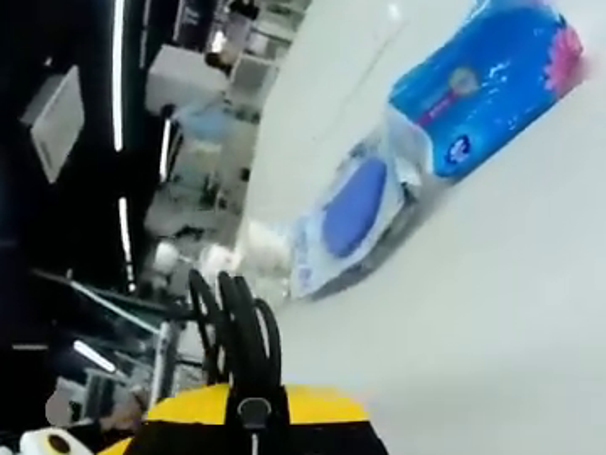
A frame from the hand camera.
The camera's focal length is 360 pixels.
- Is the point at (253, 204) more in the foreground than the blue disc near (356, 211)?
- No.
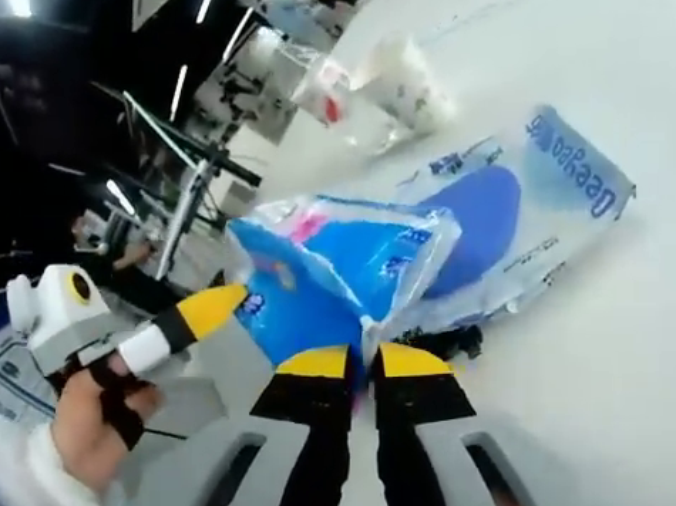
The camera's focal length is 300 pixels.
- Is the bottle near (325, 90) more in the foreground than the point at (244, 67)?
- Yes.
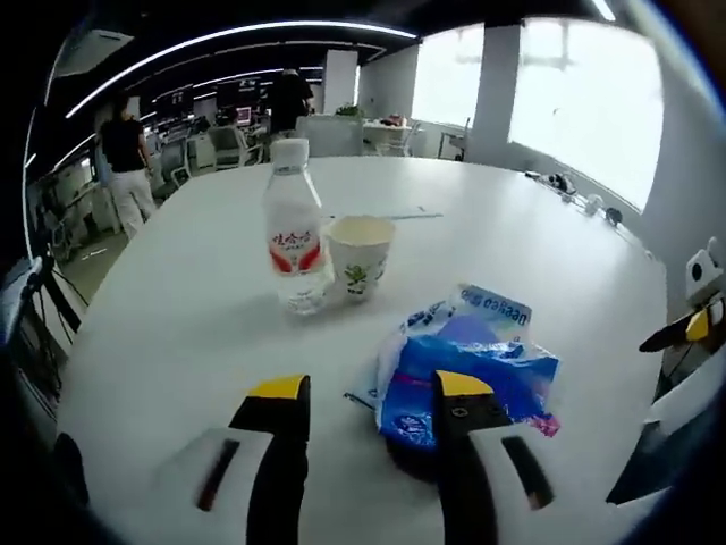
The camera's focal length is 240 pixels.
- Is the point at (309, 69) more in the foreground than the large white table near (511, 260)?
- No.
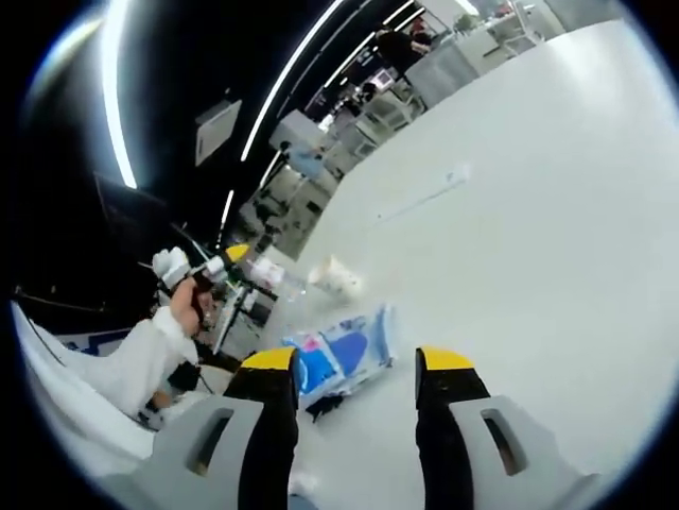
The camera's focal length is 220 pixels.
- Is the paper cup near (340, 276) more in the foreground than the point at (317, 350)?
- No.
